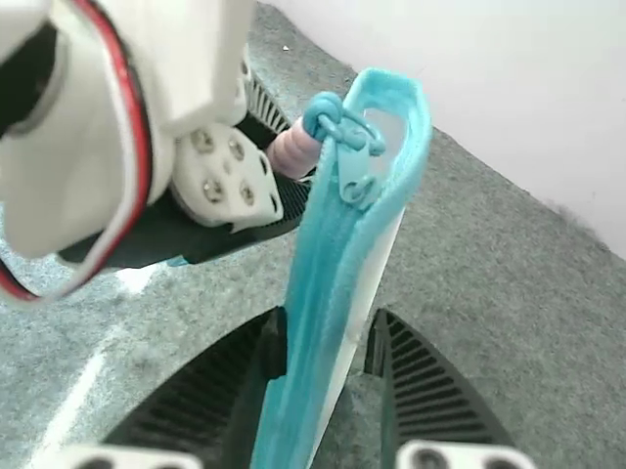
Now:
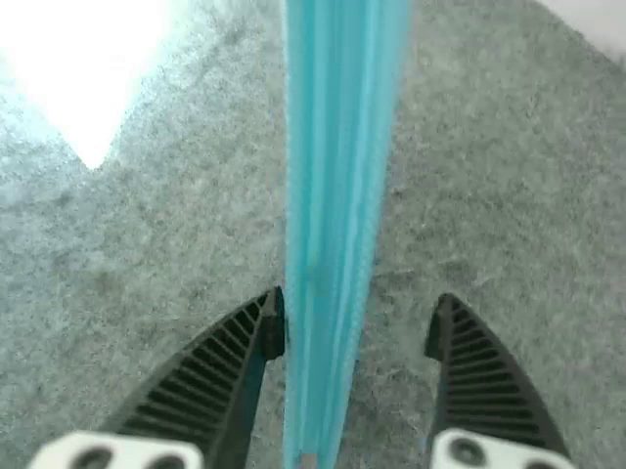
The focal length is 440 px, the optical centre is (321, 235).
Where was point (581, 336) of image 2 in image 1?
[552, 431]
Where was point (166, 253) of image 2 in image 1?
[197, 346]
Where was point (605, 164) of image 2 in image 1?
[558, 288]
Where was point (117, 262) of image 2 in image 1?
[157, 351]
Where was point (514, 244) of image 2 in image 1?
[488, 350]
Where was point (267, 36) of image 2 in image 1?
hidden
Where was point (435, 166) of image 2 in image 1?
[419, 285]
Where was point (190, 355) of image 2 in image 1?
on the gripper
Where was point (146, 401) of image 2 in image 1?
on the gripper
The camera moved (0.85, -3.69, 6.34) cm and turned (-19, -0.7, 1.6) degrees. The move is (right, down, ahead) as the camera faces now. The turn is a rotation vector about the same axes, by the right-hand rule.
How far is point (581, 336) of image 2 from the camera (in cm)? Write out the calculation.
Match in image 1: (552, 431)
Lens distortion: small
Without the rotation = (552, 431) rotated by (19, 0.7, -1.6) degrees = (543, 268)
Parallax in y = 268 - 336 = -68 px
Pixels from centre = 268 - 235 = 33 px
Depth = (focal length · move down - pixels from centre · move ahead) / parallax = (440 · (-3.69) - 33 · 6.34) / (-68) = (-1623.6 - 209.22) / (-68) = -1832.82 / (-68) = 27.0 cm
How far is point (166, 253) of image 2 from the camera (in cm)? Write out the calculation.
Match in image 1: (197, 346)
Lens distortion: small
Without the rotation = (197, 346) rotated by (19, 0.7, -1.6) degrees = (207, 201)
Parallax in y = 201 - 253 = -52 px
Pixels from centre = 201 - 235 = -34 px
Depth = (focal length · move down - pixels from centre · move ahead) / parallax = (440 · (-3.69) - (-34) · 6.34) / (-52) = (-1623.6 - (-215.56)) / (-52) = -1408.04 / (-52) = 27.1 cm
